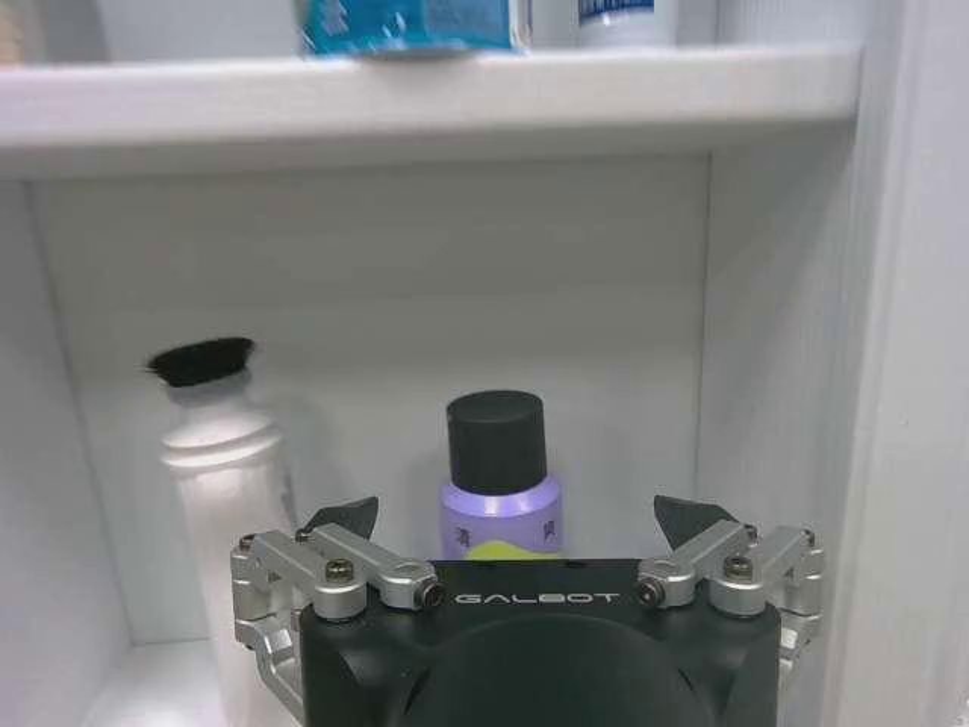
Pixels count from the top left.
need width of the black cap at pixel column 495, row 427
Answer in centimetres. It's about 3 centimetres across.
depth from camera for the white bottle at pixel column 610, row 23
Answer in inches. 8 inches from the camera.
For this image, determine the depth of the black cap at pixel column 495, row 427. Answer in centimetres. I'd estimate 20 centimetres.
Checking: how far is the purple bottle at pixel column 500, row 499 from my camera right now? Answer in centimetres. Somewhere near 20 centimetres.
